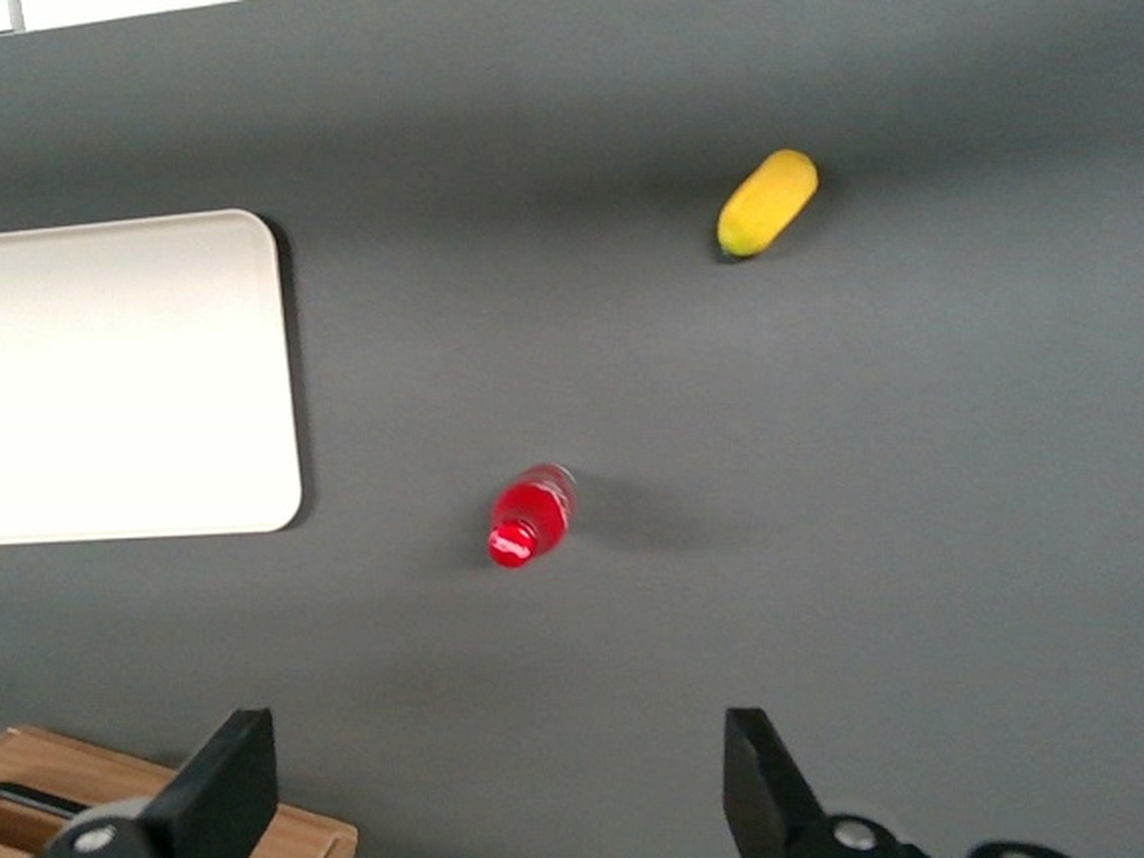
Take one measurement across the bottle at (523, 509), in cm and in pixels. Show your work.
Physical size ~ 5.1 cm
Edge pixels: (504, 490), (558, 543)
Apparent size = sqrt((558 - 504)**2 + (543 - 490)**2) = 76 px
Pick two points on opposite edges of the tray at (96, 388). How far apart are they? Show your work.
Physical size ~ 26.7 cm
Edge pixels: (85, 227), (100, 537)
Apparent size = sqrt((100 - 85)**2 + (537 - 227)**2) = 310 px
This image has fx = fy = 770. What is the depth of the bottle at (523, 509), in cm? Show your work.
Depth = focal length * physical size / apparent size = 770 * 5.1 / 76 = 51.7 cm
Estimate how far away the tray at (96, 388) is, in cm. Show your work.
Depth = focal length * physical size / apparent size = 770 * 26.7 / 310 = 66.3 cm
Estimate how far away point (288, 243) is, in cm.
62.8
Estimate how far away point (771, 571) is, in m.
0.619
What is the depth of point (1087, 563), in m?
0.593
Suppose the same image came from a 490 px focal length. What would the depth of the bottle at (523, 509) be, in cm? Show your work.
Depth = focal length * physical size / apparent size = 490 * 5.1 / 76 = 32.9 cm
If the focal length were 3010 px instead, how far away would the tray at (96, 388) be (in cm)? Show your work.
Depth = focal length * physical size / apparent size = 3010 * 26.7 / 310 = 259.2 cm
